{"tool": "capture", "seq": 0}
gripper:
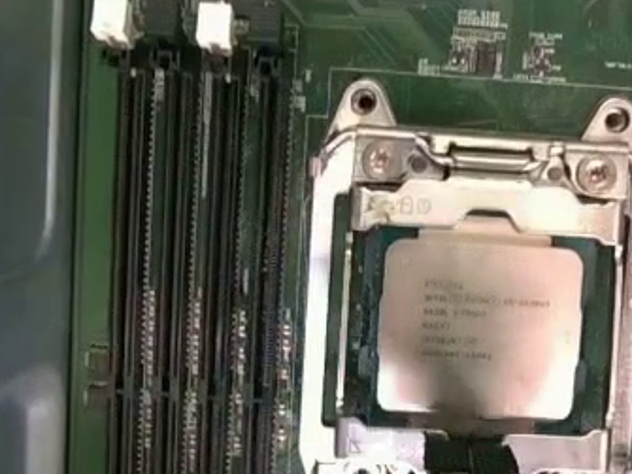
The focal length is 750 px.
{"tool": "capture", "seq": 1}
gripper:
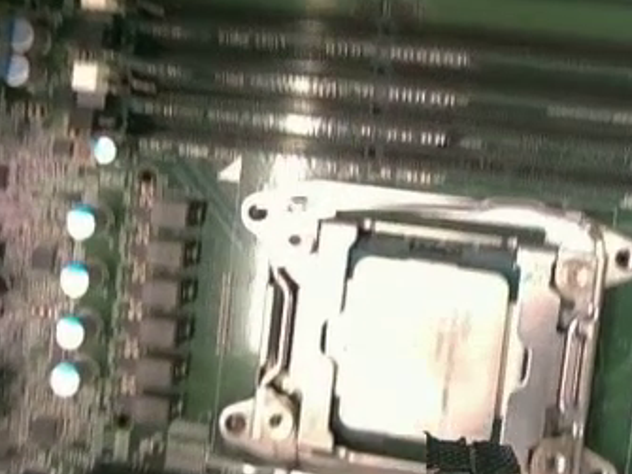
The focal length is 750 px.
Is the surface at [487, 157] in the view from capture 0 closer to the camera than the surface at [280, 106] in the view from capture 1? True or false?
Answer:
true
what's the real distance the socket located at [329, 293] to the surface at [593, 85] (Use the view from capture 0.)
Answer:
around 7.5 cm
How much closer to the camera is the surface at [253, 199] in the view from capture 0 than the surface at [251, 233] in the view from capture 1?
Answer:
3.3 cm
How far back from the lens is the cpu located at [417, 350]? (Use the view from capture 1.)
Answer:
around 18.5 cm
